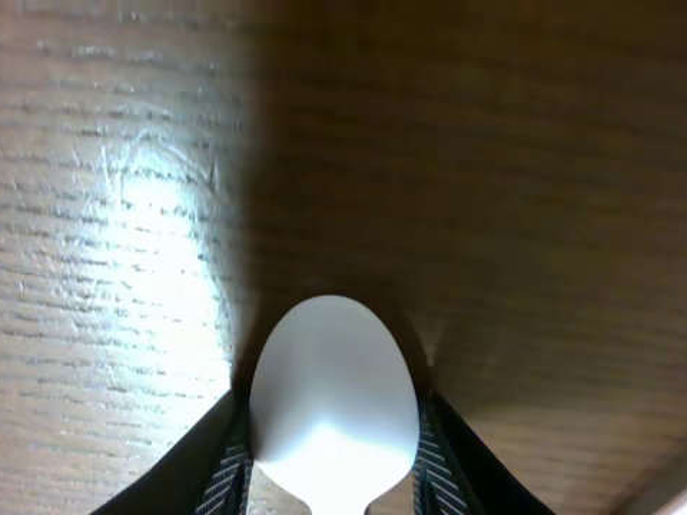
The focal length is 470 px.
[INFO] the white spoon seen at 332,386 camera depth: 8.0 cm
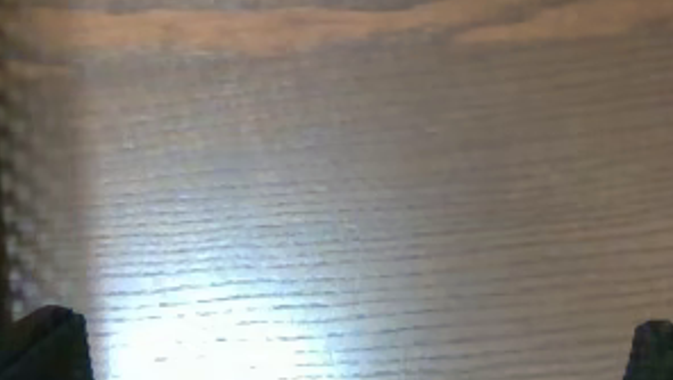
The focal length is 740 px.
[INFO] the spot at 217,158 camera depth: 26.9 cm
